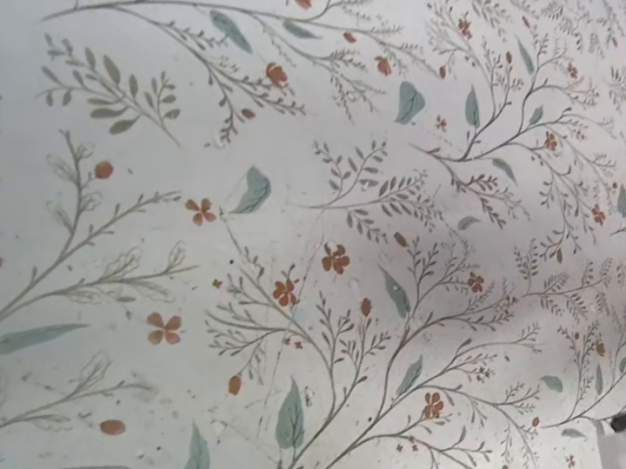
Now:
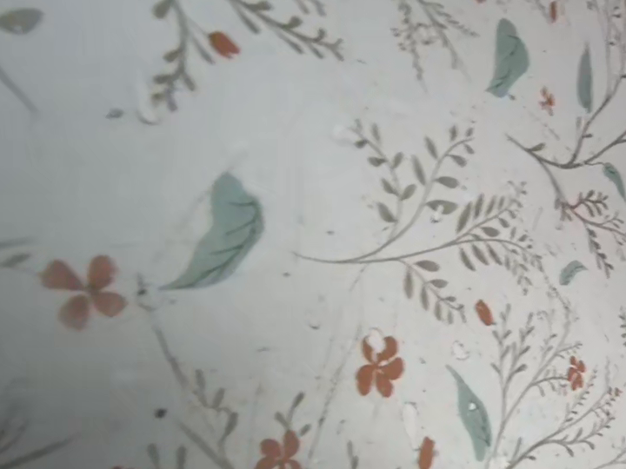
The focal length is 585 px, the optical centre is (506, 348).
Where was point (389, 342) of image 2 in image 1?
[339, 248]
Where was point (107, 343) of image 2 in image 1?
[207, 232]
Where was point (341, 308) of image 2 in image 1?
[310, 228]
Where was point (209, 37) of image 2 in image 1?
[240, 111]
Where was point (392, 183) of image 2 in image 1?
[336, 170]
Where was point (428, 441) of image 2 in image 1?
[366, 300]
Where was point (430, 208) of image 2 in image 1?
[360, 183]
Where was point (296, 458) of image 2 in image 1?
[292, 293]
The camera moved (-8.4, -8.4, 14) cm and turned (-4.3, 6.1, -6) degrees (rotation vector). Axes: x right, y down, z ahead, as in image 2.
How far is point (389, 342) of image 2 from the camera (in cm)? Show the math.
In image 1: (339, 248)
Lens distortion: small
Without the rotation = (339, 248) rotated by (4.3, -6.1, 6) degrees = (280, 176)
Disparity in y = 176 − 342 = -166 px
Pixels from centre = 176 − 348 = -172 px
Depth = (focal length × move down − pixels from centre × move ahead) / disparity = (585 × (-8.4) − (-172) × 14) / (-166) = (-4914 − (-2408)) / (-166) = -2506 / (-166) = 15.1 cm
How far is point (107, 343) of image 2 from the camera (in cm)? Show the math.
In image 1: (207, 232)
Lens distortion: small, but non-square pixels can throw off triangulation
Depth by eye ≈ 10.6 cm
